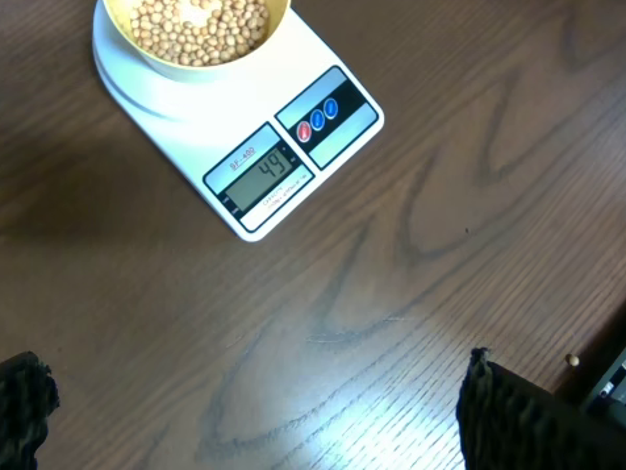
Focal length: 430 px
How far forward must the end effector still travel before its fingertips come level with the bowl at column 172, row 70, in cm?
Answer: Roughly 22 centimeters.
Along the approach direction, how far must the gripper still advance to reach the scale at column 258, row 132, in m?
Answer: 0.25 meters.
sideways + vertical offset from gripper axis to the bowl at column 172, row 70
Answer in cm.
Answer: The gripper should go 5 centimeters left and 5 centimeters up.
